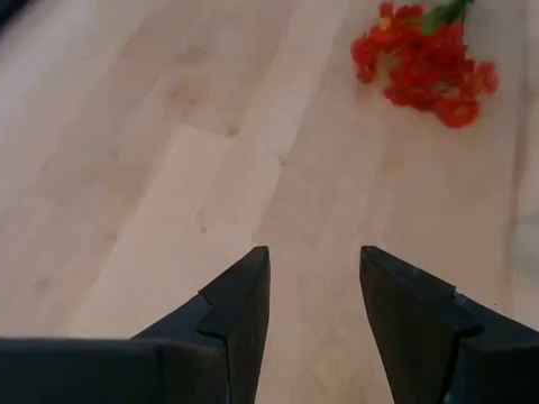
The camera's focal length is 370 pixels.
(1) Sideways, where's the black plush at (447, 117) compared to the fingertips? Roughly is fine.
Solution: no black plush in view
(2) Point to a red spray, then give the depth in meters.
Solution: (425, 62), 0.34 m
